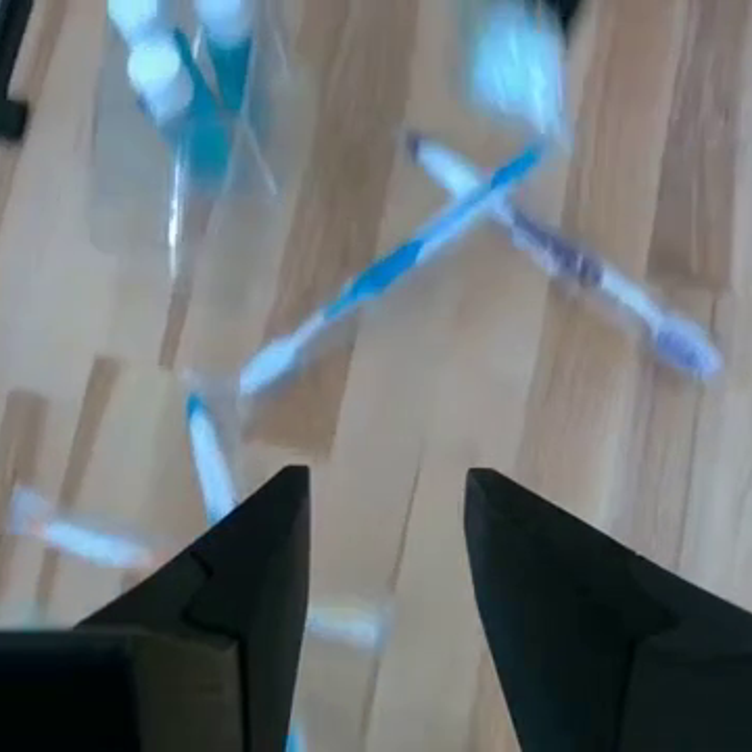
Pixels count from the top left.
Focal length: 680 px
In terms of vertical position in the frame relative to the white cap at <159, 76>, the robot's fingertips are further down.
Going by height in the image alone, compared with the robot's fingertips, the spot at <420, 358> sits higher.
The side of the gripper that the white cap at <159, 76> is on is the left.
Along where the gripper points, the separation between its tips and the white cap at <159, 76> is 204 mm.
